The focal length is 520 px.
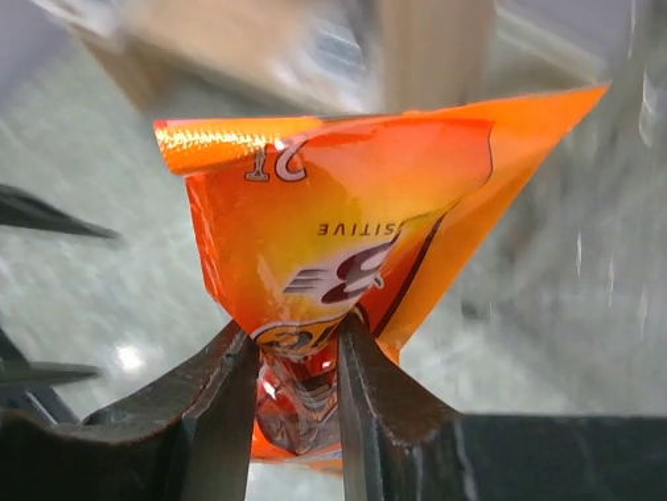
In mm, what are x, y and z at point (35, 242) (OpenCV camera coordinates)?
(-386, -10, 655)

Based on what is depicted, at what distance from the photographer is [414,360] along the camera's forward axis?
55.0cm

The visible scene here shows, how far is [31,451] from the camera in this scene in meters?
0.035

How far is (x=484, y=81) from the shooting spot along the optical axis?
598 millimetres

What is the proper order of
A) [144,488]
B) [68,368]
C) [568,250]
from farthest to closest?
[568,250], [68,368], [144,488]

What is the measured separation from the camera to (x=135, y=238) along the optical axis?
0.638 m

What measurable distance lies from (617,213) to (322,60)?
0.371m

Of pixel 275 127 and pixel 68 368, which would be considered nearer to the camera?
pixel 275 127

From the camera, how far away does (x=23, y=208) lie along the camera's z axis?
0.971 ft

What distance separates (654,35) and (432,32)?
0.174 metres

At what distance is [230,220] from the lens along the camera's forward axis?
3.52 inches

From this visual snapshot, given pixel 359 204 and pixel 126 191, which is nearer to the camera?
pixel 359 204

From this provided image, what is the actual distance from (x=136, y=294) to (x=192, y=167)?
1.896 ft

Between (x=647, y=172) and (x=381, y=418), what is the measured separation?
0.623m

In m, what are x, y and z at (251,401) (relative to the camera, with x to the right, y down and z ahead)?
(-0.018, 0.033, 0.114)

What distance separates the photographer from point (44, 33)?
74.8 centimetres

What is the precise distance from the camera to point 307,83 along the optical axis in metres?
0.419

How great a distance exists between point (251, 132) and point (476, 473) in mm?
63

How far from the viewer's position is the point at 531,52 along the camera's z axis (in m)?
0.606

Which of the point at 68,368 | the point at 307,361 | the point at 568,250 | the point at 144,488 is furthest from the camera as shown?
the point at 568,250

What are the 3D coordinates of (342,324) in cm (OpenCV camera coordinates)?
(0.2, 1.8, 12.7)

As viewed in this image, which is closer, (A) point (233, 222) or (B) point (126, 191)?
(A) point (233, 222)

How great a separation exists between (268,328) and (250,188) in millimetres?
40
